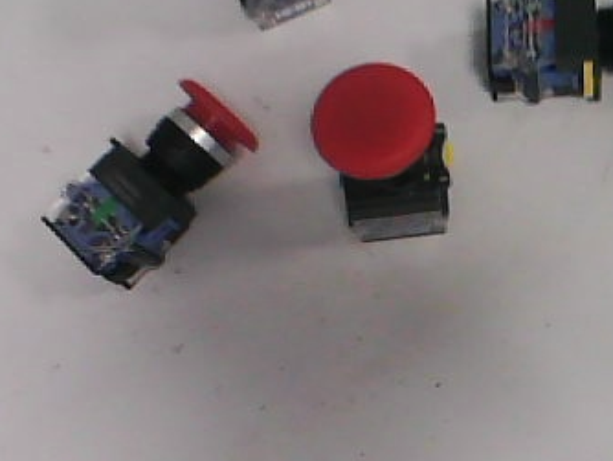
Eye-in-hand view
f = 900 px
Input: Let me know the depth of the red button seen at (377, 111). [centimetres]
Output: 27.4
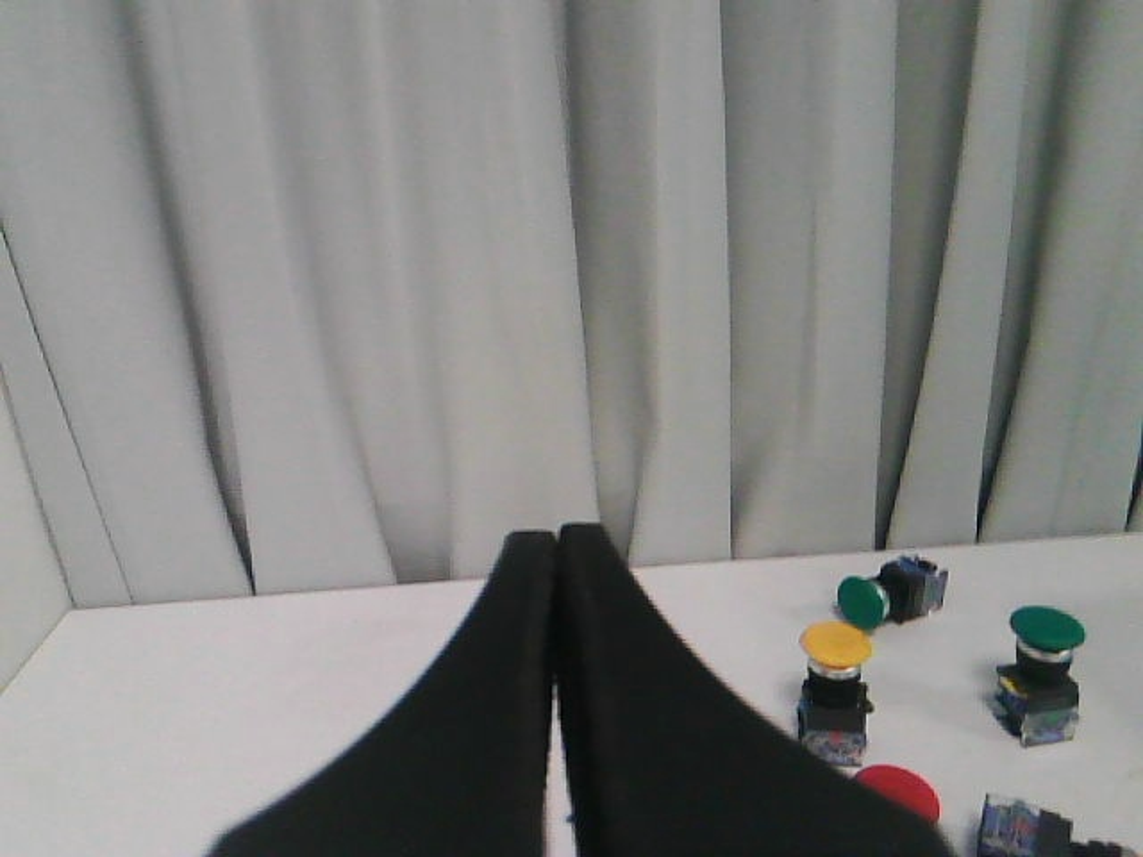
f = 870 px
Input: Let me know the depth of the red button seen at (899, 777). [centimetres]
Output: 40.5
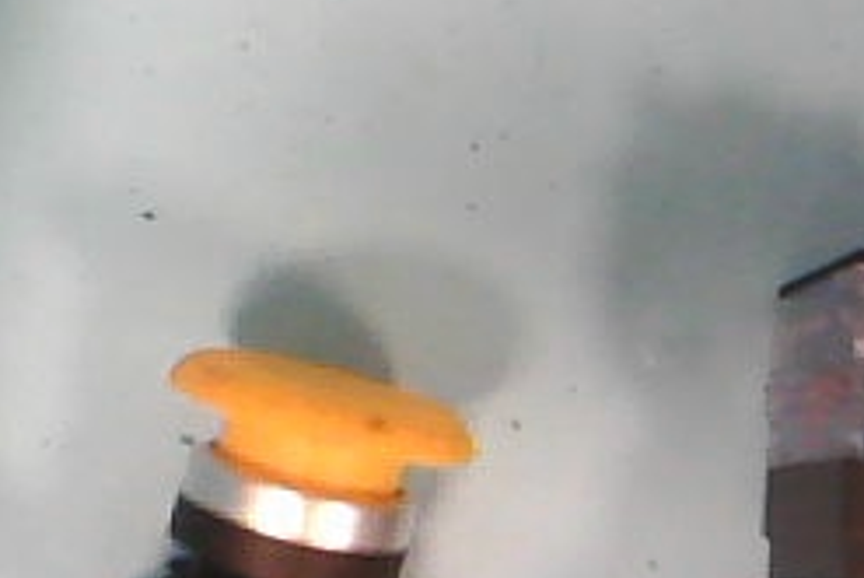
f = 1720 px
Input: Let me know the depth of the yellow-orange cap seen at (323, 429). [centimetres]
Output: 19.8
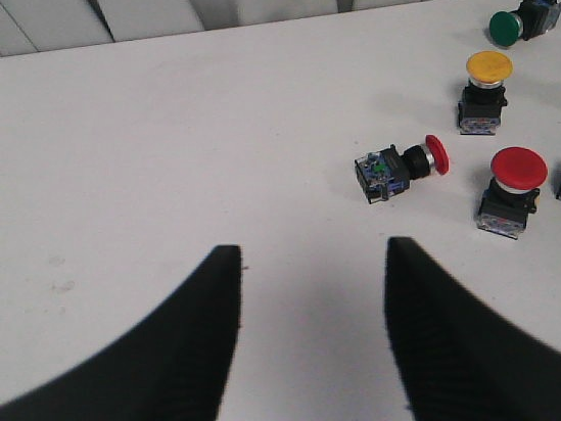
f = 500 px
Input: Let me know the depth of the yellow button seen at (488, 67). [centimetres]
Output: 42.7
